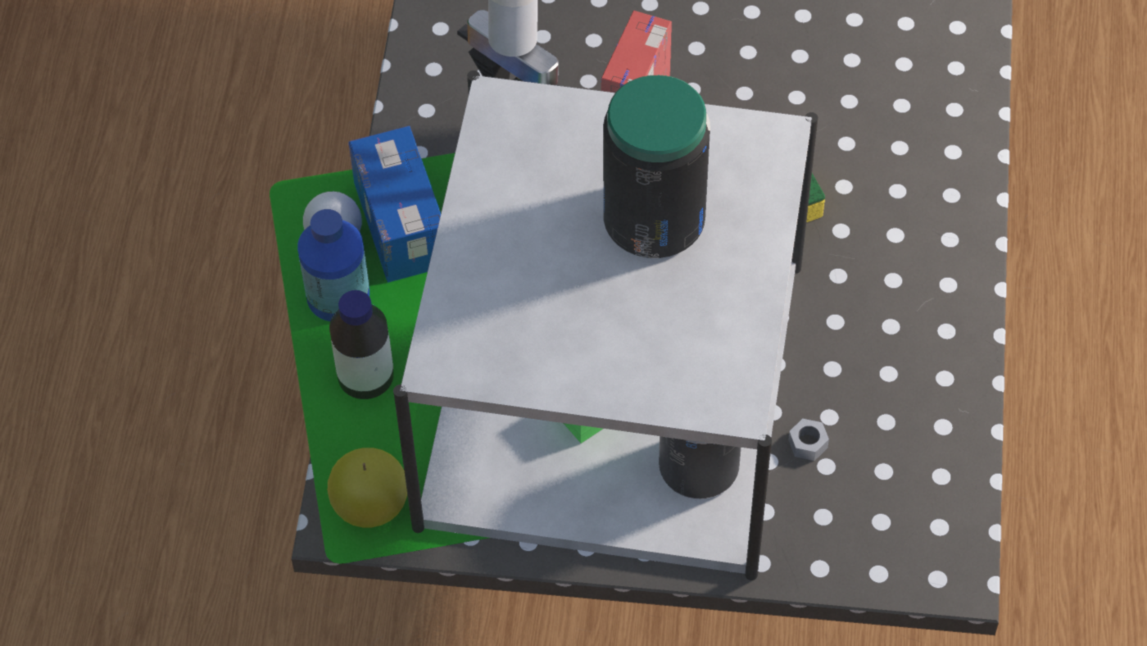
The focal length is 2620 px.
the point at column 511, row 366 depth estimate: 7.2 feet
the box at column 396, row 201 distance from lens: 8.2 feet
distance from camera to the bottle at column 331, row 261: 8.0 feet
